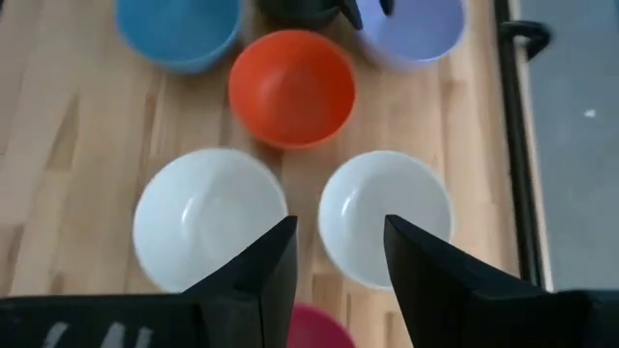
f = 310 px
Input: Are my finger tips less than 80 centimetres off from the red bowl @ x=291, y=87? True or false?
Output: true
